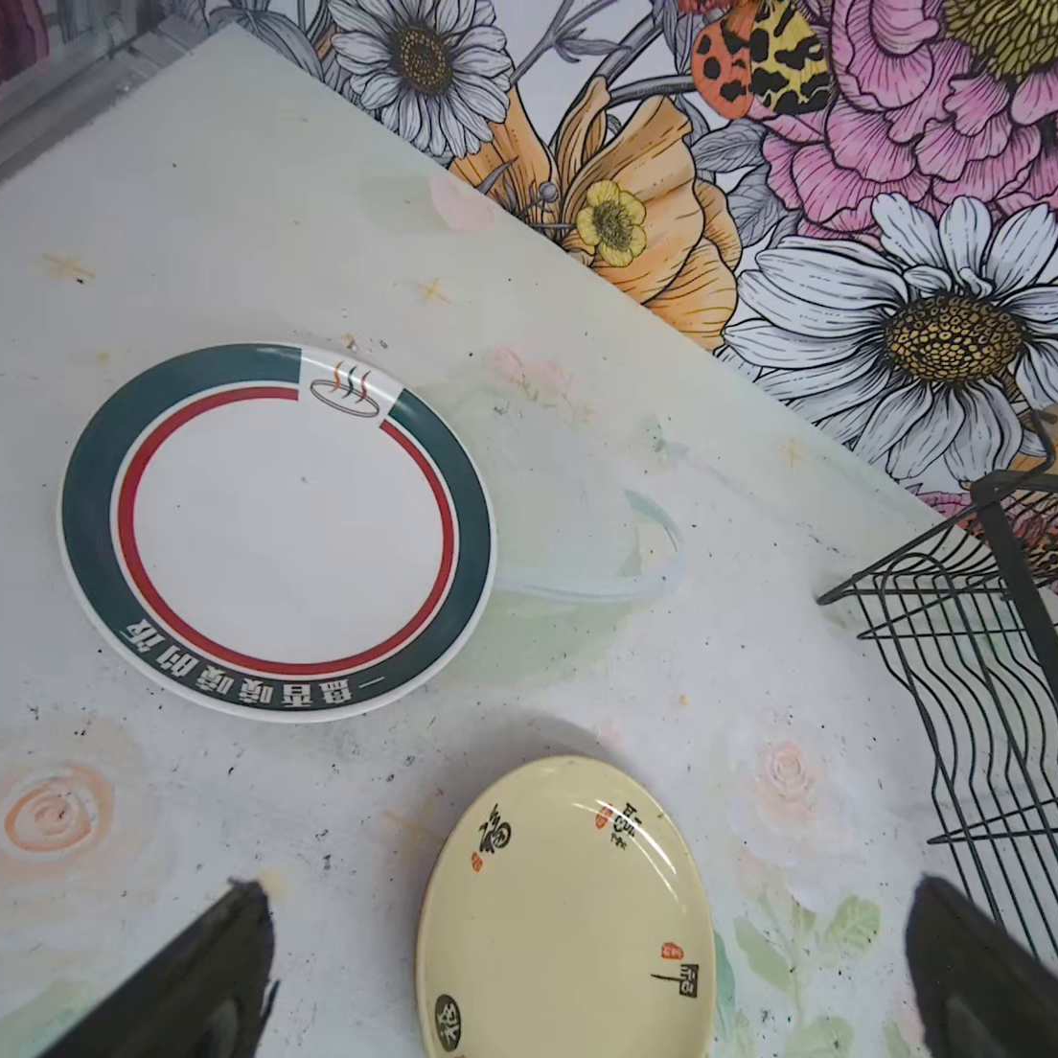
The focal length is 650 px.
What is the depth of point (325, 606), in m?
0.30
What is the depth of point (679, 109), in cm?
44.3
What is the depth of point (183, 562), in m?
0.27
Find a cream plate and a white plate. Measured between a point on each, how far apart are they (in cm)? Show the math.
Cream plate: pixel (563, 956), depth: about 29.5 cm
White plate: pixel (278, 528), depth: about 30.1 cm
Difference in the image plane: about 22.6 cm
Depth difference = 30.1 - 29.5 = 0.6 cm
Straight-line distance = sqrt(difference in the image plane^2 + depth difference^2) = sqrt(22.6^2 + 0.6^2) = 22.6 cm
